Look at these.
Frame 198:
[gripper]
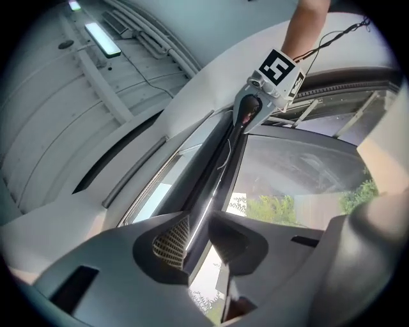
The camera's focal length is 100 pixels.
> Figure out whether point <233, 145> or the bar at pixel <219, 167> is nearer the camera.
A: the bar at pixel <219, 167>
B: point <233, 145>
A
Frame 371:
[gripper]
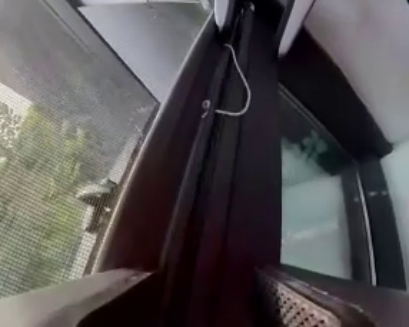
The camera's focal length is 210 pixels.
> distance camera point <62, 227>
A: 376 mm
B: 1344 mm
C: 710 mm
A
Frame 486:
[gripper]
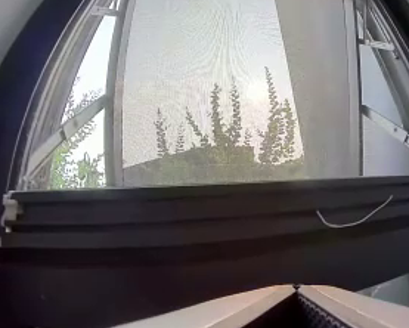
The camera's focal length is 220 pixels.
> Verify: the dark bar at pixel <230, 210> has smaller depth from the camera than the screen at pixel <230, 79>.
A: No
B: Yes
B
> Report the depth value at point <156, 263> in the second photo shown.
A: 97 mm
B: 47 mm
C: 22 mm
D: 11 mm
A
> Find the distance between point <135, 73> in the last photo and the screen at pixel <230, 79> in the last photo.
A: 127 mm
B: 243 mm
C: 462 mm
B
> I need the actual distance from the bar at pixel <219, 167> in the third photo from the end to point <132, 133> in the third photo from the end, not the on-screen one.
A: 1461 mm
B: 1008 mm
B
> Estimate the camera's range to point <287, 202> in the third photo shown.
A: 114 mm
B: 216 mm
B
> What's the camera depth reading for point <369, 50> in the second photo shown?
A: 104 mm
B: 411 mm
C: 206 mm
B
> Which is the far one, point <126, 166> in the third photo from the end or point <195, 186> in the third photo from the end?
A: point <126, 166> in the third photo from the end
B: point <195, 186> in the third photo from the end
A
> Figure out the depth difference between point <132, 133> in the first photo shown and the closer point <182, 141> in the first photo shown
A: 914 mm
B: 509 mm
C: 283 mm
B
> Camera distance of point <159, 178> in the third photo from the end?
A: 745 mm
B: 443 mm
A
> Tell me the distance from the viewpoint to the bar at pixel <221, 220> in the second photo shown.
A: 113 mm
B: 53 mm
A
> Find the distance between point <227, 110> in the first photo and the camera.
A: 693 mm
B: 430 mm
B
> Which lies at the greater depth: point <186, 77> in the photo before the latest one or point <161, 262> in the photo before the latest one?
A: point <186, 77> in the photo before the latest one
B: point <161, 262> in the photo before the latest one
A
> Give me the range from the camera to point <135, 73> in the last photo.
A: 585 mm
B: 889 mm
A
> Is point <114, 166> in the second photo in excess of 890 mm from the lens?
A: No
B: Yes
A
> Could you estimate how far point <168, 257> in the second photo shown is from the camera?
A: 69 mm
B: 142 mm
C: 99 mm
C
